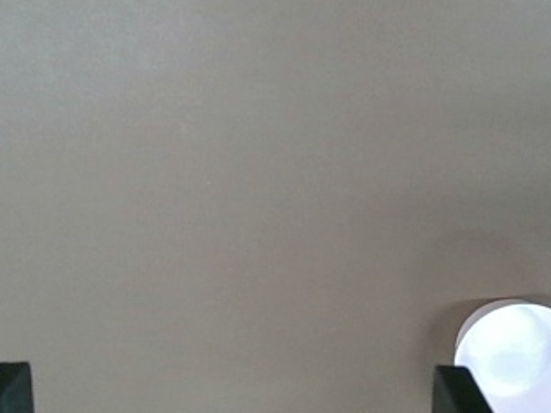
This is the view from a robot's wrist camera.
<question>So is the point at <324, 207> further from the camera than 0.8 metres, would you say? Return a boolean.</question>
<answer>false</answer>
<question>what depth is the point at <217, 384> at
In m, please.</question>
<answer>around 0.659 metres</answer>
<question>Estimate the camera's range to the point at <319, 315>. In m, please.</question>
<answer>around 0.640 metres</answer>
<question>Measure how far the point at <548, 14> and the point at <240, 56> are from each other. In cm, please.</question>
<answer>around 26.9 centimetres</answer>
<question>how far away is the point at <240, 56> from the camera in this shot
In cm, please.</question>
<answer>around 59.1 centimetres</answer>
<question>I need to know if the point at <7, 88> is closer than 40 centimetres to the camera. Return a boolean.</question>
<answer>false</answer>
